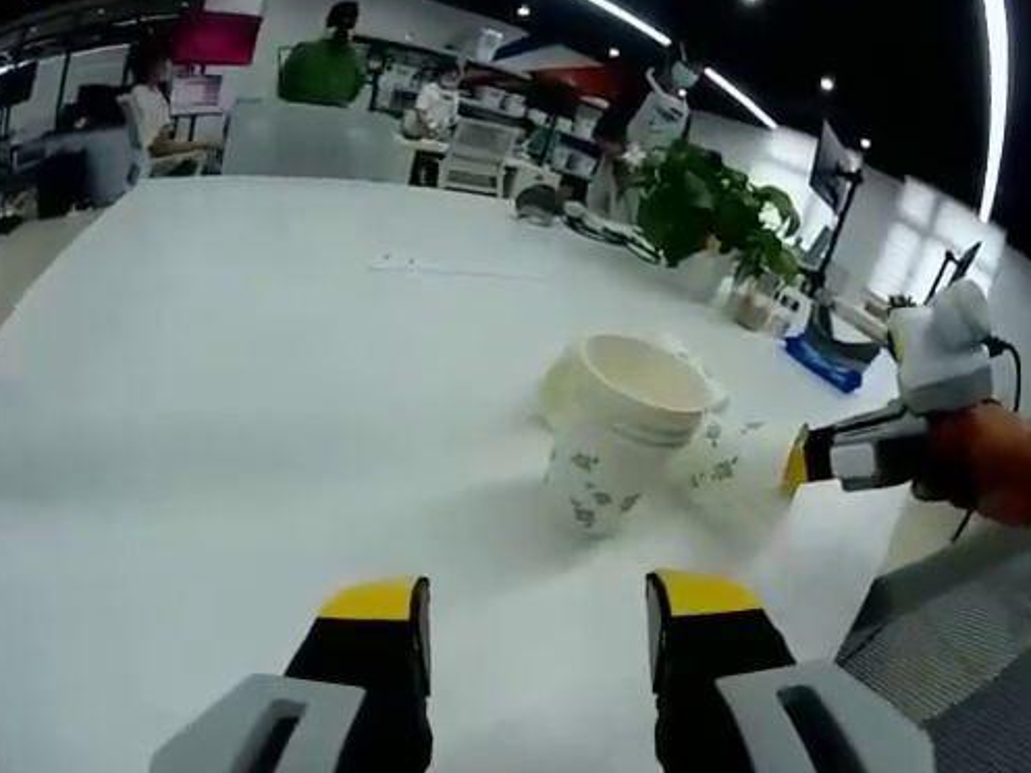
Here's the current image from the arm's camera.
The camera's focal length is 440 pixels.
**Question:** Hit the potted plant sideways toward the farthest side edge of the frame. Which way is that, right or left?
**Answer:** left

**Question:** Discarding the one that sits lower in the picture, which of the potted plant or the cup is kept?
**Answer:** the potted plant

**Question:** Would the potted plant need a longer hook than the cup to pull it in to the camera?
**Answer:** yes

